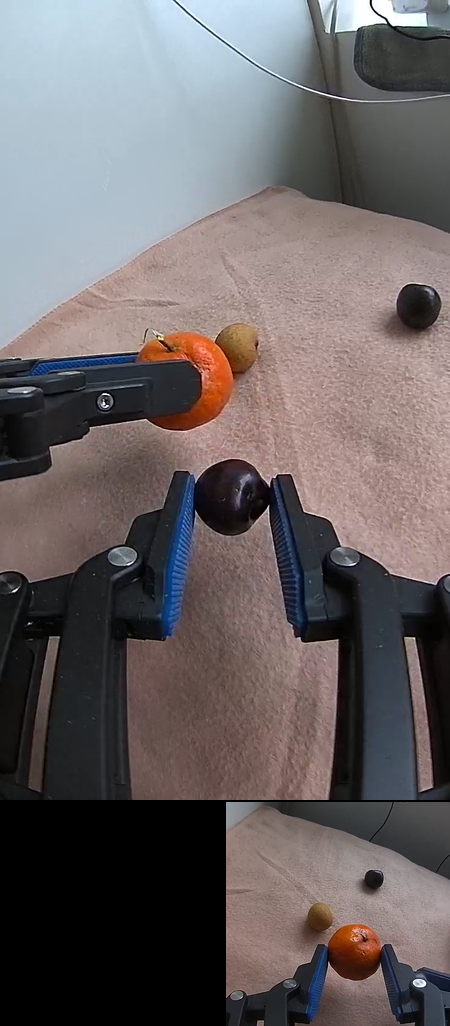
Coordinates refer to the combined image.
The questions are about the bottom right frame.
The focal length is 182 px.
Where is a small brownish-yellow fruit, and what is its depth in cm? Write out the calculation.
Position in the image: (320, 916)
Endpoints: (314, 903), (324, 930)
Apparent span = sqrt((324 - 314)^2 + (930 - 903)^2) = 29 px
Physical span: about 2.8 cm
Distance = focal length * physical span / apparent span = 182 * 2.8 / 29 = 17.6 cm
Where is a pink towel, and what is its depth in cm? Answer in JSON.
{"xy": [240, 895], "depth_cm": 16.3}
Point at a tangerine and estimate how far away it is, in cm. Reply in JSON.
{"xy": [354, 951], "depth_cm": 11.3}
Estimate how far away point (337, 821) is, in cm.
44.0
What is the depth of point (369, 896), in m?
0.243
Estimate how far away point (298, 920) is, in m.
0.176
